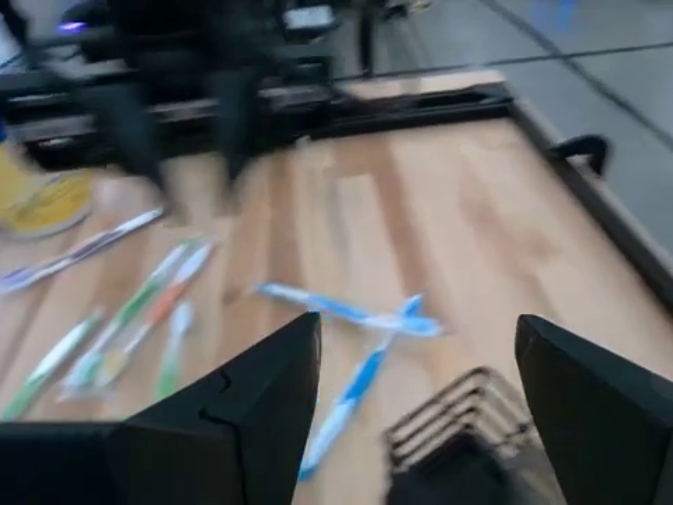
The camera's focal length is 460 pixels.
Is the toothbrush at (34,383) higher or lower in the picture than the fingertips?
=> Lower.
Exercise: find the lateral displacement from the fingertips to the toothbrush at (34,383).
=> Left by 29.4 centimeters.
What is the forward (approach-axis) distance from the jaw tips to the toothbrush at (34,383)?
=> 21.5 centimeters.
